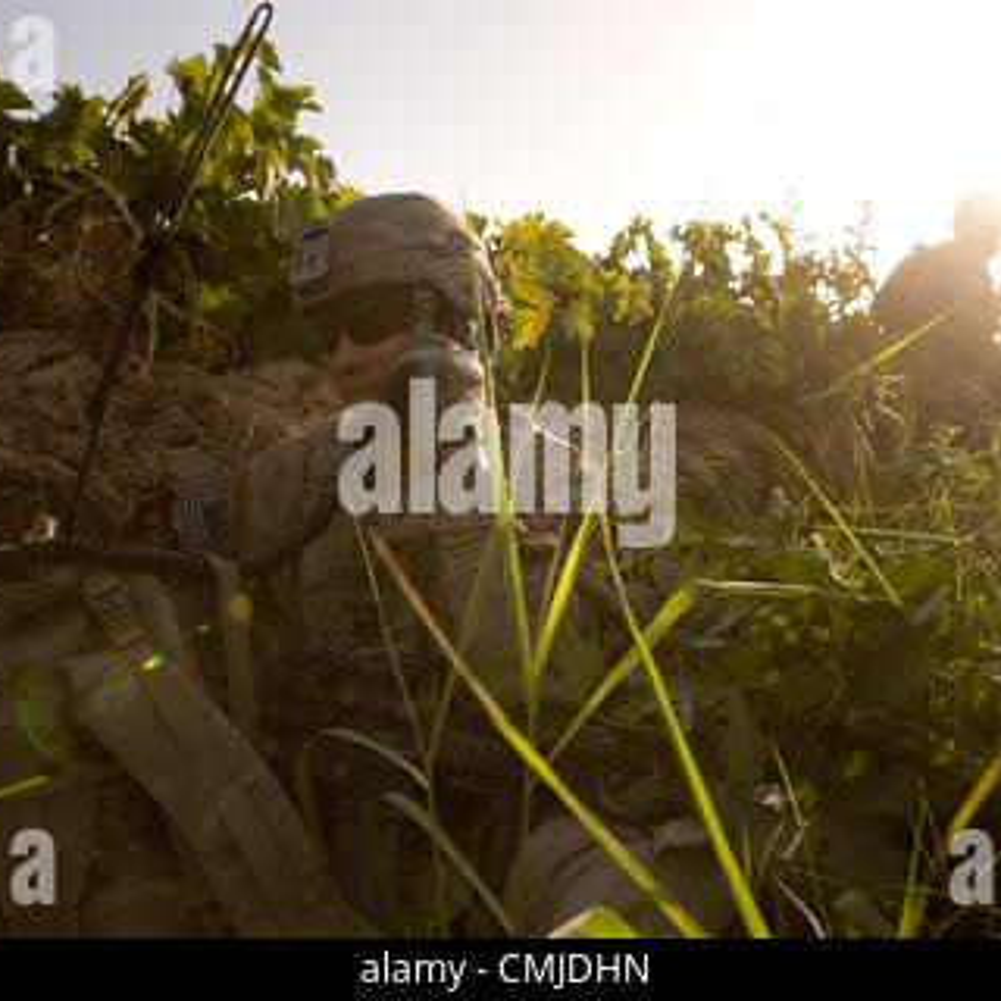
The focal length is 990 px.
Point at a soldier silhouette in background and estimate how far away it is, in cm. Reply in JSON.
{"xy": [952, 317], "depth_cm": 378.4}
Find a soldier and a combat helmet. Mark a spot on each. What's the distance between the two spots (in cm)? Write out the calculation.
Soldier: pixel (361, 614), depth: about 131.9 cm
Combat helmet: pixel (398, 258), depth: about 137.5 cm
Gap across the image: about 49.2 cm
Depth gap = 137.5 - 131.9 = 5.6 cm
Distance = sqrt(gap across the image^2 + depth gap^2) = sqrt(49.2^2 + 5.6^2) = 49.5 cm
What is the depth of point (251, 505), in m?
1.497
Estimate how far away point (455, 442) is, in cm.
129.8
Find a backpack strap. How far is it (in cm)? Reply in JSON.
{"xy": [201, 780], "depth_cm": 112.4}
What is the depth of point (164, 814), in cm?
116.1
